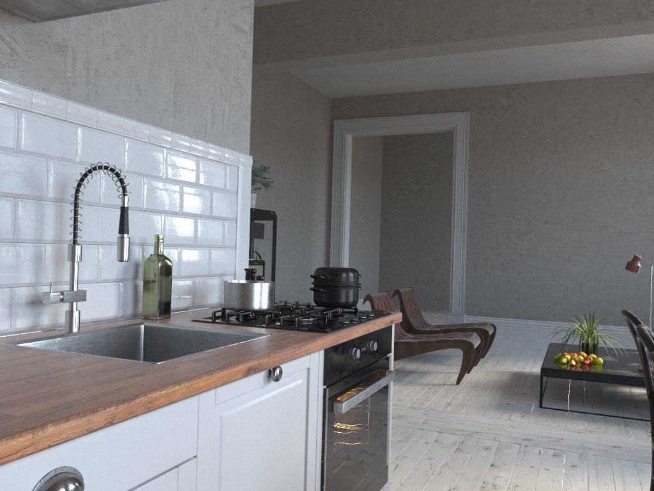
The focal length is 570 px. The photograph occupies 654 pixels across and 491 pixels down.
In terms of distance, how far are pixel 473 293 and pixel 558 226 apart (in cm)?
136

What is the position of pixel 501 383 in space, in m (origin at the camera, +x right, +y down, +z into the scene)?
(1.28, 1.18, 4.82)

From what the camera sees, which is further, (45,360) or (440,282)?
(440,282)

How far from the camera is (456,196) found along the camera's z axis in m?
7.49

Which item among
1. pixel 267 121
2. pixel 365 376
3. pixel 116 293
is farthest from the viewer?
pixel 267 121

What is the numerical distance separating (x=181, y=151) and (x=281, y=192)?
4834 millimetres

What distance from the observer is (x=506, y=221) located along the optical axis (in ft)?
23.9

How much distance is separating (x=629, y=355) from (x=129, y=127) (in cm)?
436

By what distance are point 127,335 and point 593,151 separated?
6.49 m

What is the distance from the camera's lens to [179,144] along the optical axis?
211 centimetres

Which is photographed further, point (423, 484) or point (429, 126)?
point (429, 126)

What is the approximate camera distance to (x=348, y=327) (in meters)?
1.82

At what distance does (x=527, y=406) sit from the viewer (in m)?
4.13

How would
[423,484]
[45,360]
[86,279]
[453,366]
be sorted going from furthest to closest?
[453,366] > [423,484] > [86,279] > [45,360]

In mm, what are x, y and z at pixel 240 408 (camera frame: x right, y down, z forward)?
(-248, 365, 1266)

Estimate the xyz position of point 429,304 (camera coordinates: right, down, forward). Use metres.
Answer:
(1.38, 1.05, 10.02)

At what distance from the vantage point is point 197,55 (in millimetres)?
2262

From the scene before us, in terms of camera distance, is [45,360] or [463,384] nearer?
[45,360]

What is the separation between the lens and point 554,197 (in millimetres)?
7063

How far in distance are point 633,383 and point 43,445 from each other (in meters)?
3.96

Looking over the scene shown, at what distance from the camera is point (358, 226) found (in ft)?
30.8

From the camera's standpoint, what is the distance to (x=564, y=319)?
275 inches

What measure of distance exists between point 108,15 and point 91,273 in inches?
33.0
